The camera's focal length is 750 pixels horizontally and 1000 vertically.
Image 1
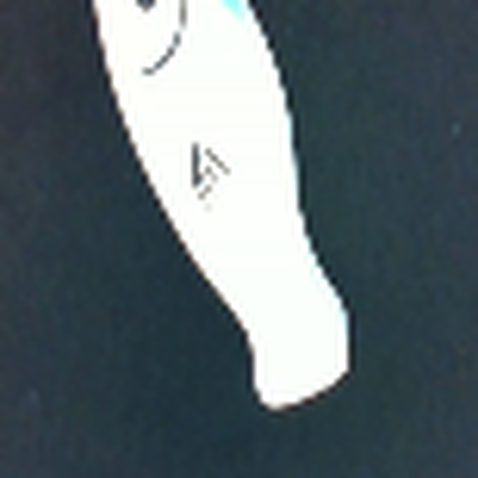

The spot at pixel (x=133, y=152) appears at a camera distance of 0.19 m.
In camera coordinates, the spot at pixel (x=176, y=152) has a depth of 0.18 m.
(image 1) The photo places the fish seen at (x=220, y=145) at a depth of 0.18 m.
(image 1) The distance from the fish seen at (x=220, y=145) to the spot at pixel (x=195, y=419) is 0.07 m.
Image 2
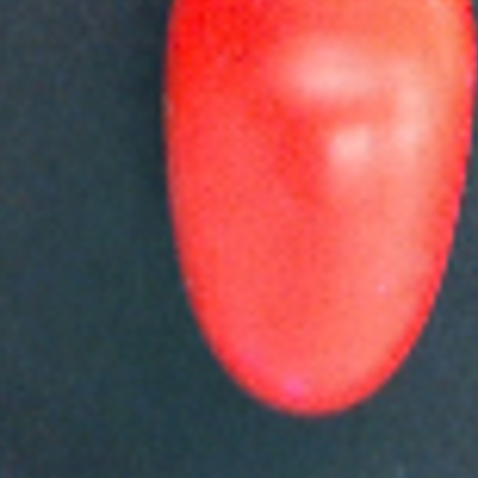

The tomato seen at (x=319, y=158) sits 0.12 m from the camera.
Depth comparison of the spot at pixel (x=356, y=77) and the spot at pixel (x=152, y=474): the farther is the spot at pixel (x=152, y=474).
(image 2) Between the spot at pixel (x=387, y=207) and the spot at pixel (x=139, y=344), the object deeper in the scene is the spot at pixel (x=139, y=344).
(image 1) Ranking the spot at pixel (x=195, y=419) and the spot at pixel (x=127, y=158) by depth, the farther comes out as the spot at pixel (x=195, y=419).
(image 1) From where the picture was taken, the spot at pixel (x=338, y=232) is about 0.20 m away.
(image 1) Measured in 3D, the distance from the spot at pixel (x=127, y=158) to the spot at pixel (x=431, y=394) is 0.10 m.
